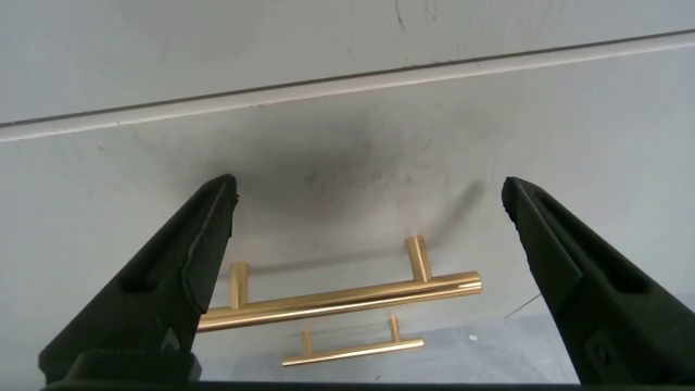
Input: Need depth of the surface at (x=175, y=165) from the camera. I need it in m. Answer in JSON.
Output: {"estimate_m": 0.136}
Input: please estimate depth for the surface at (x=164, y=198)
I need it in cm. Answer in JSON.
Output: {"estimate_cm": 15.1}
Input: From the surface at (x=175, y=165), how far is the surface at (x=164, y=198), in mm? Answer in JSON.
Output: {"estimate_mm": 22}
